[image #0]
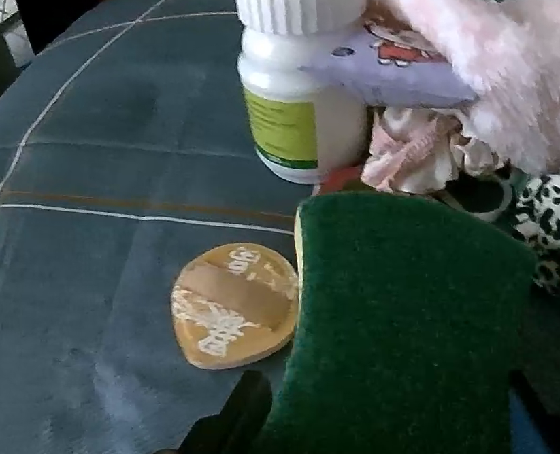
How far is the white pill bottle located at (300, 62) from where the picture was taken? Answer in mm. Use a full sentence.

From the lens, the white pill bottle located at (300, 62) is about 150 mm away.

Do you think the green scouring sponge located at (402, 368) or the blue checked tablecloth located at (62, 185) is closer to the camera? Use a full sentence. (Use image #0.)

Of the blue checked tablecloth located at (62, 185) and the green scouring sponge located at (402, 368), the one nearer the lens is the green scouring sponge.

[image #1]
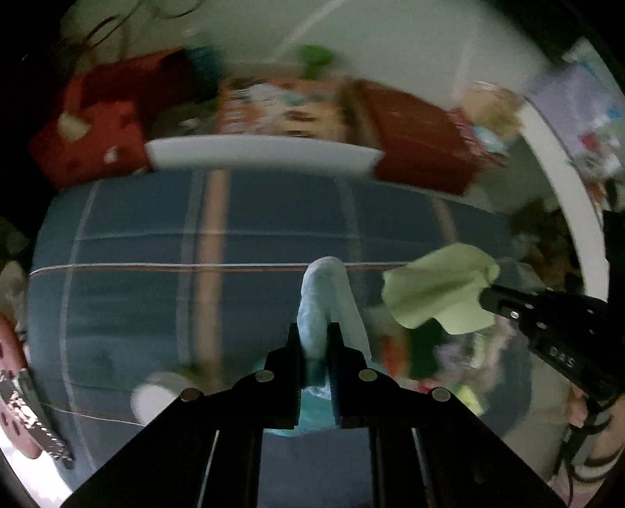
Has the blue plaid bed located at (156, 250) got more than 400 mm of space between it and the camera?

No

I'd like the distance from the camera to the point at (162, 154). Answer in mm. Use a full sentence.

Along the camera's viewing axis, the point at (162, 154) is 328 mm out.

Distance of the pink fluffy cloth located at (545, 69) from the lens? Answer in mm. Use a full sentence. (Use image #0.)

The camera sees the pink fluffy cloth located at (545, 69) at a depth of 102 mm.

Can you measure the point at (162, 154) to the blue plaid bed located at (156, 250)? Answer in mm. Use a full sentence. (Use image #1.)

The straight-line distance between the point at (162, 154) and the blue plaid bed located at (156, 250) is 187 mm.

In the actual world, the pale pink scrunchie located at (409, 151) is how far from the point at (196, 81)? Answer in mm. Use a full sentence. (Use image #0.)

The segment joining the pale pink scrunchie located at (409, 151) and the point at (196, 81) has a length of 167 mm.

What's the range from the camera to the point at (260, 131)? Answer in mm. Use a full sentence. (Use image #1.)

The point at (260, 131) is at a depth of 385 mm.

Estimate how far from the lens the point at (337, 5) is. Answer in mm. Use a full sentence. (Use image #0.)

The distance between the lens and the point at (337, 5) is 134 mm.

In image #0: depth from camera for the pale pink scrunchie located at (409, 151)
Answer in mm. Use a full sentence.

The pale pink scrunchie located at (409, 151) has a depth from the camera of 154 mm.

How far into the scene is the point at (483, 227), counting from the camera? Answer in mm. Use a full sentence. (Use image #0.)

Along the camera's viewing axis, the point at (483, 227) is 113 mm out.

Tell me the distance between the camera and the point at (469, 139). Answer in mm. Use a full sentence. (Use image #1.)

Along the camera's viewing axis, the point at (469, 139) is 549 mm out.

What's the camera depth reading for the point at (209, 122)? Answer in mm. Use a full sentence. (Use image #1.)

From the lens, the point at (209, 122) is about 357 mm away.

